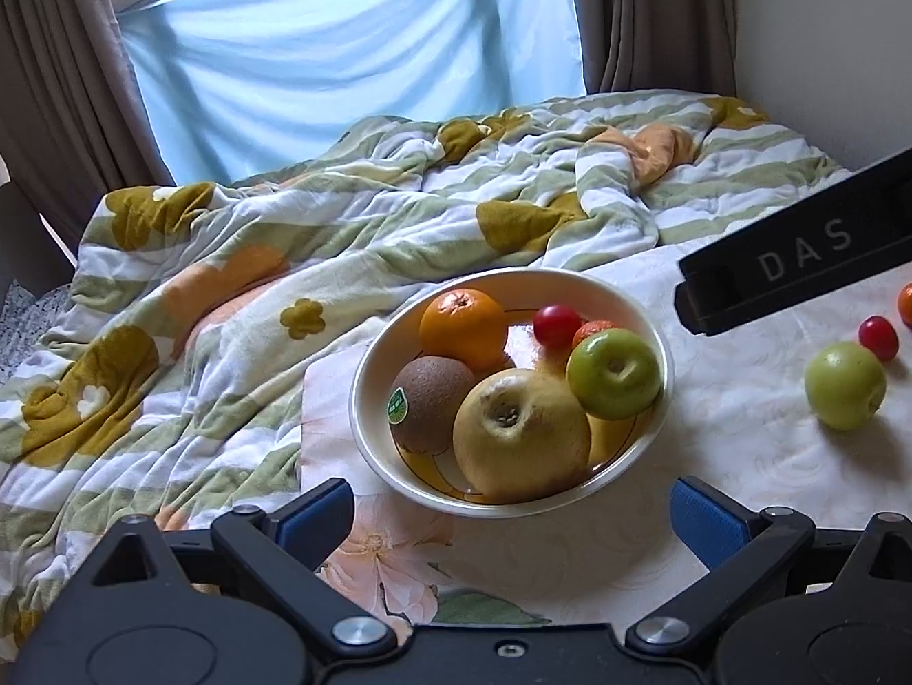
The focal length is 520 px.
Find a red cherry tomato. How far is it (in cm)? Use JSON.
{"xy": [875, 333], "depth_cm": 29.2}
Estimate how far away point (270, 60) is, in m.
1.12
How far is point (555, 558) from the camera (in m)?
0.25
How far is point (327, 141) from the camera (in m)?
1.33
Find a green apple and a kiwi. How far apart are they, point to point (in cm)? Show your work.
Green apple: pixel (612, 373), depth ~ 26.0 cm
Kiwi: pixel (432, 386), depth ~ 28.6 cm
Offset in the image plane ~ 9.6 cm
Depth offset = 28.6 - 26.0 = 2.6 cm
Straight-line distance = sqrt(offset in the image plane**2 + depth offset**2) = sqrt(9.6**2 + 2.6**2) = 9.9 cm
